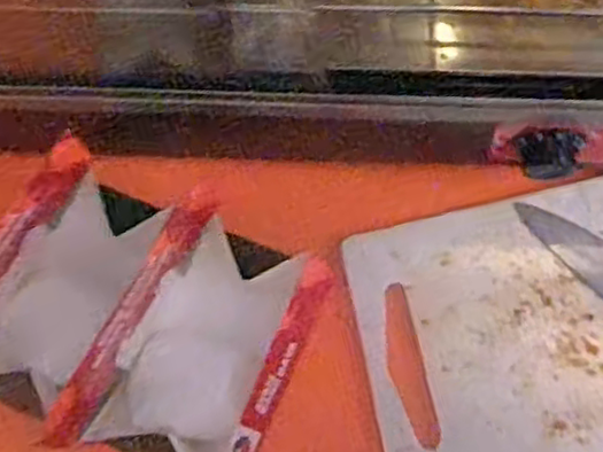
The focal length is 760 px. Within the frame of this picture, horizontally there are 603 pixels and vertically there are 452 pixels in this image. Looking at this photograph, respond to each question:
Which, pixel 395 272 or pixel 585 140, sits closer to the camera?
pixel 585 140

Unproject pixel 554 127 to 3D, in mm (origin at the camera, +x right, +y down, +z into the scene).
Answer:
(182, -70, 527)

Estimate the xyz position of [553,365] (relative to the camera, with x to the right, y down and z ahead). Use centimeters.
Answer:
(18.6, 10.3, 56.0)

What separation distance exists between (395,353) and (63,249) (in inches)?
10.14

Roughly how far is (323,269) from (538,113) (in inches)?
8.19

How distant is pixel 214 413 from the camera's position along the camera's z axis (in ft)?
1.84

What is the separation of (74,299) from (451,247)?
0.28 m

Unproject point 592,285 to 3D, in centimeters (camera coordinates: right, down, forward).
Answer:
(22.5, 4.7, 57.4)

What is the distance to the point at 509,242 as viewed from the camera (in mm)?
589

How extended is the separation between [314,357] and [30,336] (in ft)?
0.66

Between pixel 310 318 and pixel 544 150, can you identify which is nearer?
pixel 544 150

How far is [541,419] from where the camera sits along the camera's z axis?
55.1 centimetres

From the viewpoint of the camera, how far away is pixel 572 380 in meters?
0.55

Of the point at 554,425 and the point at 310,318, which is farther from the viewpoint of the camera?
the point at 310,318

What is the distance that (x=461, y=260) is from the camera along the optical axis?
0.59 metres

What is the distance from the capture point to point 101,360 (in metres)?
0.48

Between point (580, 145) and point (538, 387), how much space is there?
0.590ft

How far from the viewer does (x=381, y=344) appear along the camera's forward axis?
0.58m

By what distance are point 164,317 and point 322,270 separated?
0.401ft

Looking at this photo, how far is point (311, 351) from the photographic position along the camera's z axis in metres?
0.60

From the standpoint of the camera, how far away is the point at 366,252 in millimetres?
600
